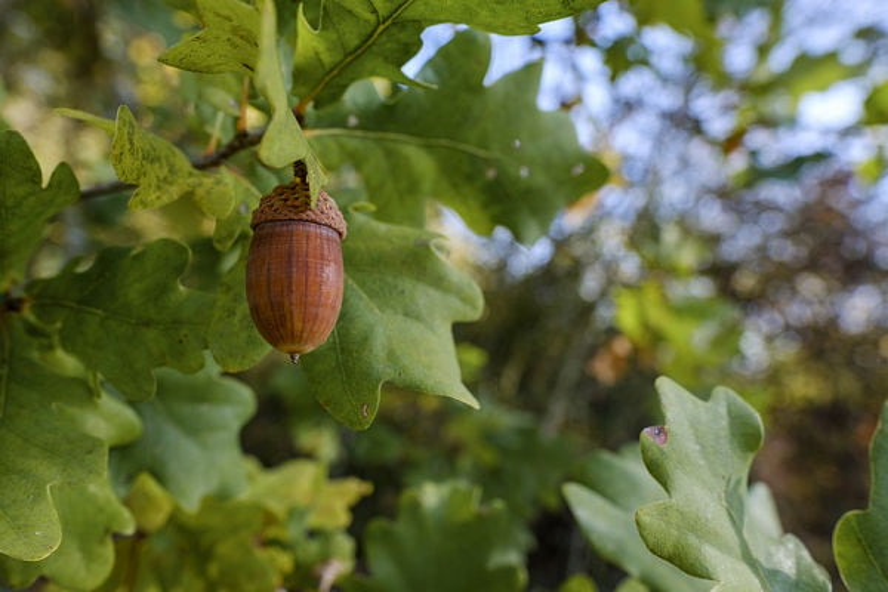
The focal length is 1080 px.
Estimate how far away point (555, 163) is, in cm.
23.4
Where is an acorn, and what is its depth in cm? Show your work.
Pixel: (295, 267)
Edge pixels: (293, 361), (298, 163)
Size in pixels = sqrt((298 - 293)**2 + (361 - 163)**2) = 198 px
Physical size ~ 3.2 cm
Depth = focal length * physical size / size in pixels = 1080 * 3.2 / 198 = 17.5 cm
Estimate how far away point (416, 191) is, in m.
0.236
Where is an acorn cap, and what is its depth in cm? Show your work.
Pixel: (298, 207)
Edge pixels: (259, 202), (341, 213)
Size in pixels = sqrt((341 - 259)**2 + (213 - 202)**2) = 83 px
Physical size ~ 1.3 cm
Depth = focal length * physical size / size in pixels = 1080 * 1.3 / 83 = 16.9 cm
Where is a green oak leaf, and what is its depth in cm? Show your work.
Pixel: (461, 147)
Edge pixels: (313, 123), (606, 170)
Size in pixels = sqrt((606 - 313)**2 + (170 - 123)**2) = 297 px
Physical size ~ 6.3 cm
Depth = focal length * physical size / size in pixels = 1080 * 6.3 / 297 = 22.9 cm
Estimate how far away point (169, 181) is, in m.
0.184
